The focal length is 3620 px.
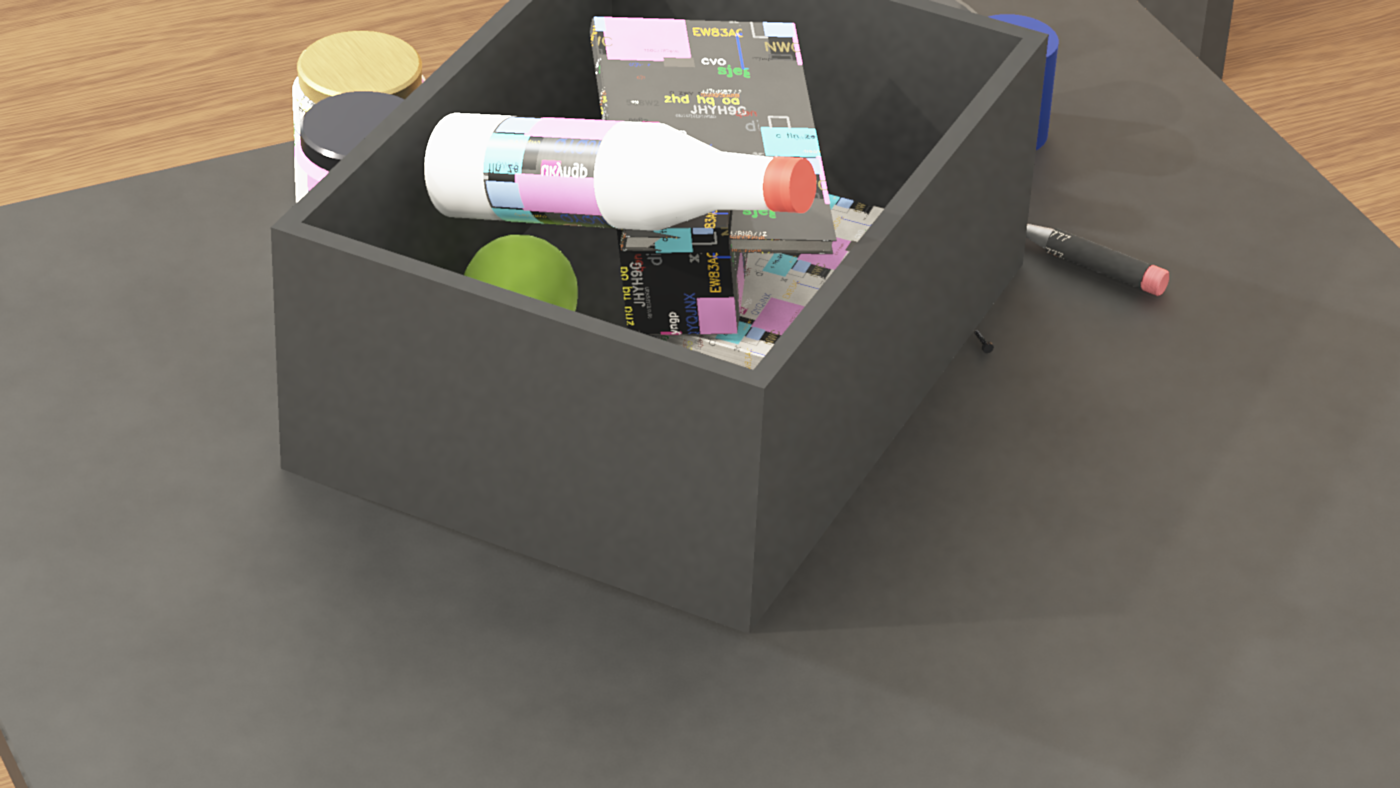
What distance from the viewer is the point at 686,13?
2.274m

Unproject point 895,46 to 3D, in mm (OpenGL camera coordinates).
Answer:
(120, 213, -2216)

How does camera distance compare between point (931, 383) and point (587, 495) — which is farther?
point (931, 383)

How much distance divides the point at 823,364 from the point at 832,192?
353 mm

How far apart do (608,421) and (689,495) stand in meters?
0.059

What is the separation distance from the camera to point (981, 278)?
7.221 feet

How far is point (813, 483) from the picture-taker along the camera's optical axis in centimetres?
201.4

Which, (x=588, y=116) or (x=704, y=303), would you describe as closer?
(x=704, y=303)

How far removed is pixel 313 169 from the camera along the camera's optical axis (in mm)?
2169

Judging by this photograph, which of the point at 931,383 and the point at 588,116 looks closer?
the point at 931,383

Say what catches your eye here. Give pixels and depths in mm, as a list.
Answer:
- bottle (599, 173): 2008 mm

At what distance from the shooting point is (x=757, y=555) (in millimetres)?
1961

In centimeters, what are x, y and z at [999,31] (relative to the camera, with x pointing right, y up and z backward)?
(18.0, 21.8, -217.5)

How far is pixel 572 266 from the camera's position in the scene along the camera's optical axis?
2253 millimetres

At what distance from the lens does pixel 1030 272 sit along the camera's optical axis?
7.453 feet

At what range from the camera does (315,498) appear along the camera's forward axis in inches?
81.42

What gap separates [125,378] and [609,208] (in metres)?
0.335

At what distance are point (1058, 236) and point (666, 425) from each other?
43.7 cm
